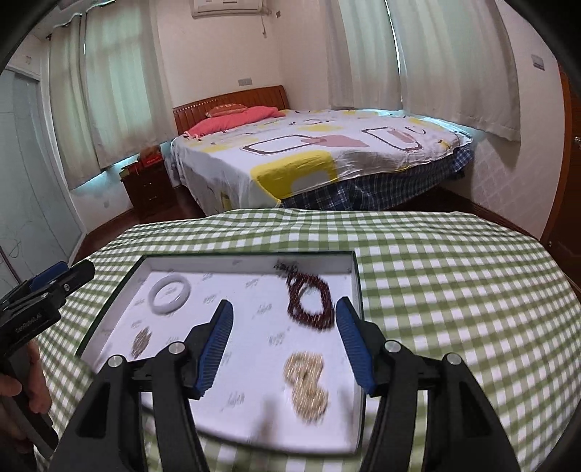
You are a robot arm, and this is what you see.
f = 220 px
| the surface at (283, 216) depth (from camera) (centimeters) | 44.0 |
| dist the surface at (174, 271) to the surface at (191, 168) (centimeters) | 90.5 |
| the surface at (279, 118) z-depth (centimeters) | 175.2 |
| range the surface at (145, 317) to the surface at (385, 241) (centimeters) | 35.9 |
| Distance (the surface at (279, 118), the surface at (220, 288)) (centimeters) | 191.5 |
